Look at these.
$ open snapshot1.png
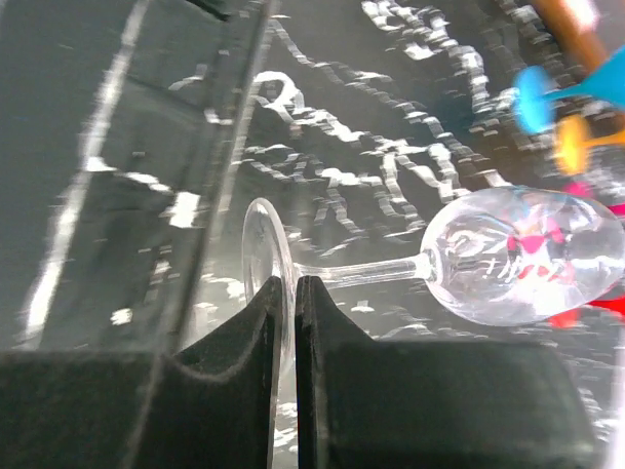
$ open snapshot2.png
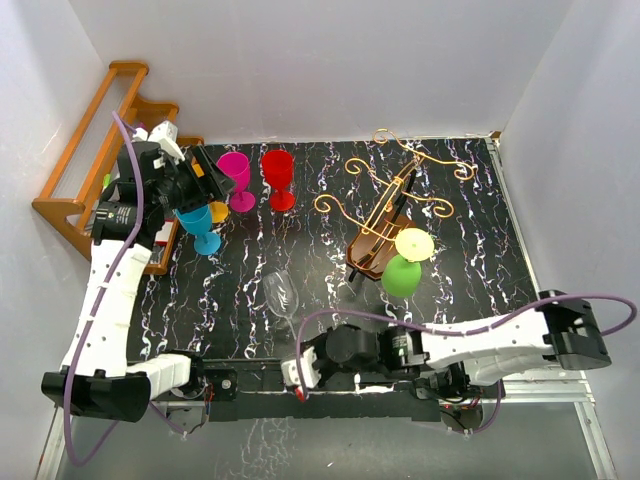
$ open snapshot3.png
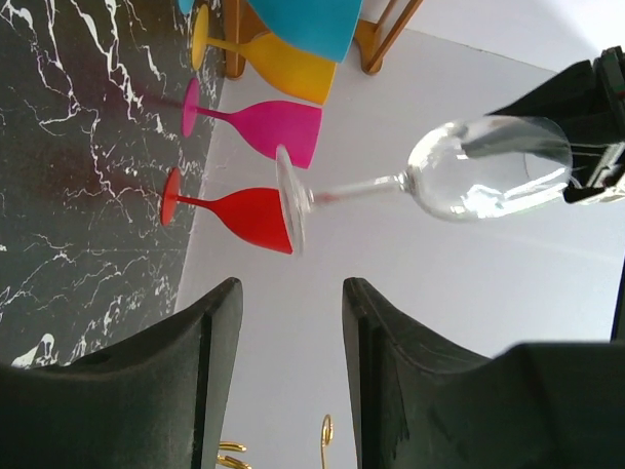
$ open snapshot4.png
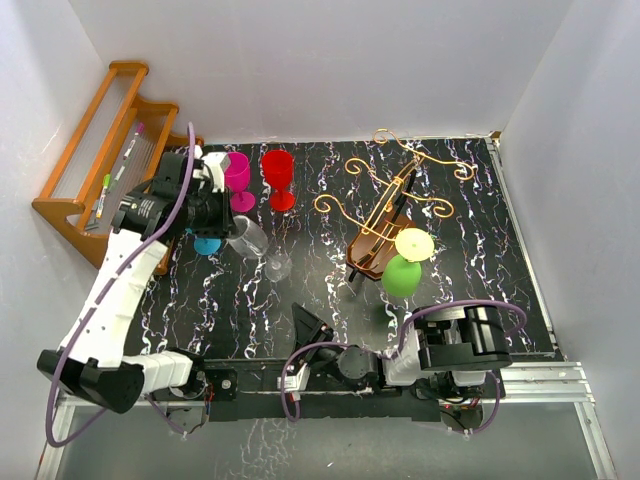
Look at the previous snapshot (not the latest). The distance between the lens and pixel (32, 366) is 24 cm.
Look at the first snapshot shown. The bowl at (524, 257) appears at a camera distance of 18 cm.
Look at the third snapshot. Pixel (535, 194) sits 23 cm from the camera.
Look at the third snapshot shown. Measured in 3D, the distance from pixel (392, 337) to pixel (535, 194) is 19 cm.
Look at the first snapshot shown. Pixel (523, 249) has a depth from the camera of 18 cm.
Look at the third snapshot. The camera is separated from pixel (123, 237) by 36 cm.
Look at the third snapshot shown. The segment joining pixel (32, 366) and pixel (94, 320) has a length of 9 cm.
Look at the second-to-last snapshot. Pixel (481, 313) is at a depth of 84 cm.
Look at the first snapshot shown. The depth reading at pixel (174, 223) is 24 cm.
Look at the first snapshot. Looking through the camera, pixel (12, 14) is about 20 cm away.
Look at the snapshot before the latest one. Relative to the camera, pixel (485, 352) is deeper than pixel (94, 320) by 51 cm.
